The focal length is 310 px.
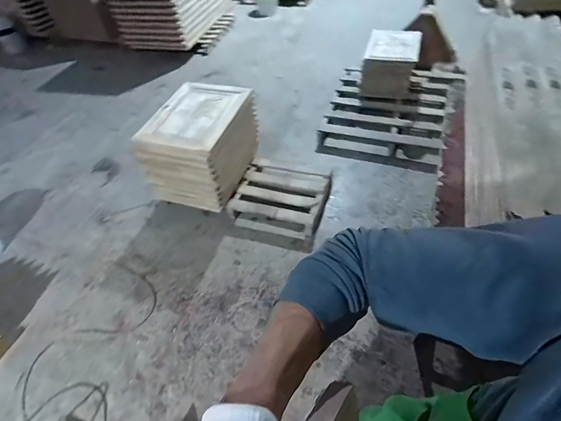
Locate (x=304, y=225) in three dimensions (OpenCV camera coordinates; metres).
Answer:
(0.138, 0.086, 1.797)

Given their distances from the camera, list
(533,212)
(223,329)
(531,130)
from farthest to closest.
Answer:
(223,329) → (531,130) → (533,212)

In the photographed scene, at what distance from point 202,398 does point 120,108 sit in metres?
2.136

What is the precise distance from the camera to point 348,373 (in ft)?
4.305

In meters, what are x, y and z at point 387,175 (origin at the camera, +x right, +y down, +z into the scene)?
(0.701, -0.233, 2.054)

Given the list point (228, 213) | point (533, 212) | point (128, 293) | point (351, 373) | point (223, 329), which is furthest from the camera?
point (228, 213)

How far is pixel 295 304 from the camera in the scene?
10.05 inches

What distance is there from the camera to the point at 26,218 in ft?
6.465

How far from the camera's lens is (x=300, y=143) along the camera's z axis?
224.6 cm

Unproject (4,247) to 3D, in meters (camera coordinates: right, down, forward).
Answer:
(-1.598, 0.217, 1.811)

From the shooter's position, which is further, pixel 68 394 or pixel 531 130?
pixel 68 394

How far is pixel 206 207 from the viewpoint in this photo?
6.098 feet

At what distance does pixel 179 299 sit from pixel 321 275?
4.972ft

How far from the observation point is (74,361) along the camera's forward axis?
4.757ft

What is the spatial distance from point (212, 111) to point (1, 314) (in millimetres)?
1458

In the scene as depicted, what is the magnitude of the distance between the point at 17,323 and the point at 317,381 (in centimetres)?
150.3

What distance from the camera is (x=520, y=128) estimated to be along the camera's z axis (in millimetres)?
715

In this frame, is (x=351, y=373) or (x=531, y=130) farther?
(x=351, y=373)

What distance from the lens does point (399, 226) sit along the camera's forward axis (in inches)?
69.68

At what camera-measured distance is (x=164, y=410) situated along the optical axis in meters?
1.284

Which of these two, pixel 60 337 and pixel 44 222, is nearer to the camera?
pixel 60 337

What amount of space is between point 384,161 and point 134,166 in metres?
1.717

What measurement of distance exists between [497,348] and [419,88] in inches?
102.21
